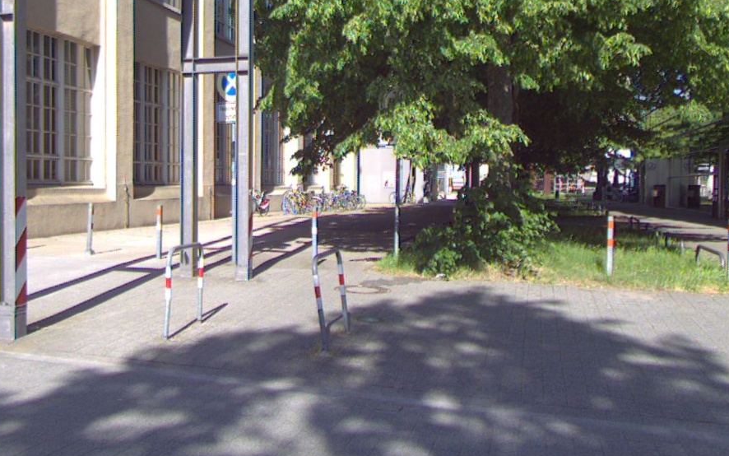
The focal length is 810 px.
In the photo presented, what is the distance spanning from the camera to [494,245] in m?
12.3

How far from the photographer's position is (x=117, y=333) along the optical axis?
7.43m

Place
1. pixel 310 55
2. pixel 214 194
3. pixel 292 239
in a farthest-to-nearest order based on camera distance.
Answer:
pixel 214 194 → pixel 292 239 → pixel 310 55

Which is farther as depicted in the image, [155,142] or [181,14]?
[155,142]

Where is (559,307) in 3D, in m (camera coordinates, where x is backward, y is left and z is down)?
(-9.72, -2.18, 0.87)

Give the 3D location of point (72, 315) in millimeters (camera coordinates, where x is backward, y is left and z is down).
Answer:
(-8306, 3101, 905)

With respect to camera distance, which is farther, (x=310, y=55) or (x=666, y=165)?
(x=666, y=165)

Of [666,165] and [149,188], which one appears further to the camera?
[666,165]

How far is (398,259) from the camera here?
1275 cm

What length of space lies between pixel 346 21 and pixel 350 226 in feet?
43.5

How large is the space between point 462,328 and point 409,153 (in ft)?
8.31

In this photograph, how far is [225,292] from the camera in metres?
9.94

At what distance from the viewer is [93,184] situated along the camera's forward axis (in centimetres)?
2027

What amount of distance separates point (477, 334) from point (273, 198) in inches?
1126

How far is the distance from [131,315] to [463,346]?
3409 millimetres

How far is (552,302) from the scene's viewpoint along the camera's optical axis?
10.1 metres

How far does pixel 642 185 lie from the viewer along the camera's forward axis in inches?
1994

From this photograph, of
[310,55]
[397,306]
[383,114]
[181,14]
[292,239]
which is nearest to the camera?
[397,306]

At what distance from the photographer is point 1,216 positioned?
7359 mm

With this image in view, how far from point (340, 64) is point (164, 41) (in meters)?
12.6

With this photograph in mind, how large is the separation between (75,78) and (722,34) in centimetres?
1464

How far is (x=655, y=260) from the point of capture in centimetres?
1410

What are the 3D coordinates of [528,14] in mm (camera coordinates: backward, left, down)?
(-9419, -1804, -2314)
